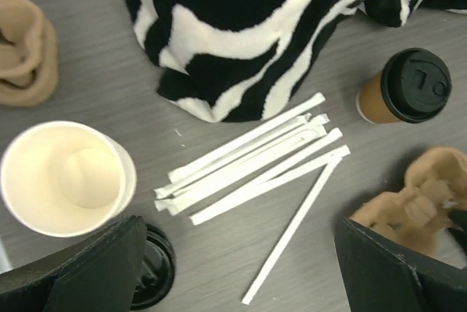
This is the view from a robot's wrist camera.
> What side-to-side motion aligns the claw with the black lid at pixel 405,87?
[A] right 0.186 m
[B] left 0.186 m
[A] right 0.186 m
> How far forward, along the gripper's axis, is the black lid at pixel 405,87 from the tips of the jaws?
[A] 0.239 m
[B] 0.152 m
[A] 0.239 m
